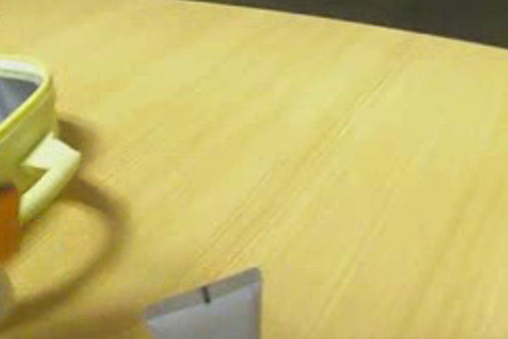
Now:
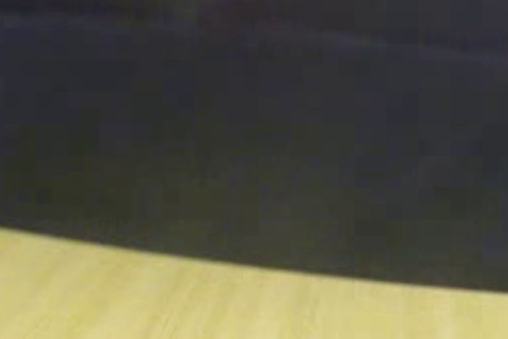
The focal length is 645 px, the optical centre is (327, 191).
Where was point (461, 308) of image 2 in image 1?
out of view
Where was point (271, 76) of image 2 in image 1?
out of view
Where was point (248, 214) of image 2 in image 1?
out of view
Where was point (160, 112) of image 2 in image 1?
out of view
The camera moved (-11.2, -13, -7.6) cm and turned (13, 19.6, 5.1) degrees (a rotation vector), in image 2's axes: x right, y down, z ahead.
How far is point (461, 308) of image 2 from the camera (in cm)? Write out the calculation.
Same point in image 1: out of view, so can't triangulate
Estimated depth ≈ 65.0 cm
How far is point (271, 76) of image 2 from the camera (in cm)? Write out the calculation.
Same point in image 1: out of view, so can't triangulate
Estimated depth ≈ 55.7 cm
